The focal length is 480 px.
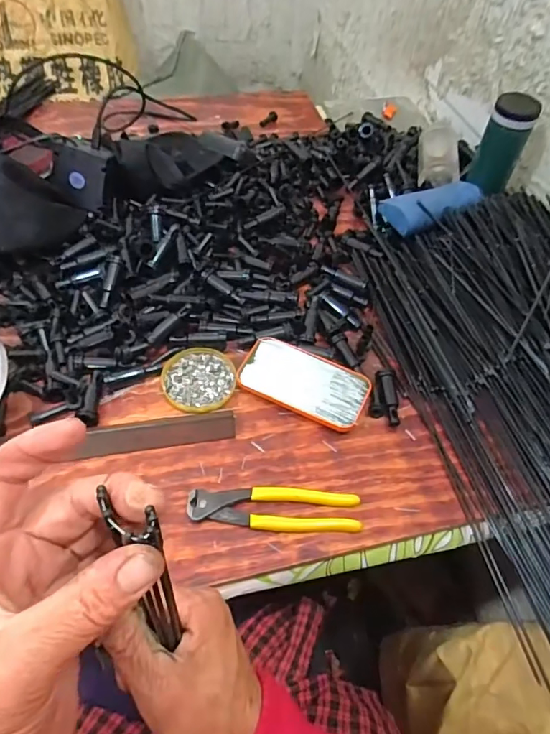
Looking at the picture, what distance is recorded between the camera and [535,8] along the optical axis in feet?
2.282

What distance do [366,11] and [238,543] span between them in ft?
4.306

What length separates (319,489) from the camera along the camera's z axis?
1.650ft

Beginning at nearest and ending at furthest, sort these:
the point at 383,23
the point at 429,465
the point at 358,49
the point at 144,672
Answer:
the point at 144,672 < the point at 429,465 < the point at 383,23 < the point at 358,49

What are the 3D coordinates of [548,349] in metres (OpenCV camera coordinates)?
(0.323, -0.021, 0.570)

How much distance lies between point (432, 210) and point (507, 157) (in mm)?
140

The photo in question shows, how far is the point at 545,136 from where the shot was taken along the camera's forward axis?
0.714 meters

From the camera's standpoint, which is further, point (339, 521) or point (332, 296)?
point (332, 296)

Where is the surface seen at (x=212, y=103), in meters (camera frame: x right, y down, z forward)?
(-0.129, -0.540, 0.990)

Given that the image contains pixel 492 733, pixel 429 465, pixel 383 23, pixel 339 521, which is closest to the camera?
pixel 339 521

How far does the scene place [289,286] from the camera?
65.8cm

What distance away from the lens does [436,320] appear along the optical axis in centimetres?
62.3

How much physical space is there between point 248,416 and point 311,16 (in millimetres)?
1639

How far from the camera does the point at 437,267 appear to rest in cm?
65.8

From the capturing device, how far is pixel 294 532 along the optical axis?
0.465m

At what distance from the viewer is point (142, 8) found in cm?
151.6

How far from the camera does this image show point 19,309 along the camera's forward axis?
592 mm

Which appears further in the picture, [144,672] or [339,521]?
[339,521]

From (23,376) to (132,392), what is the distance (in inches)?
4.80

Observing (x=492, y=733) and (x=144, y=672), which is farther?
(x=492, y=733)

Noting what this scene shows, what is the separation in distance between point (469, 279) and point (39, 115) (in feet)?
2.688

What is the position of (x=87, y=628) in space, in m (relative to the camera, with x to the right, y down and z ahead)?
(-0.069, 0.096, 0.178)

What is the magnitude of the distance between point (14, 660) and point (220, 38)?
6.319 feet
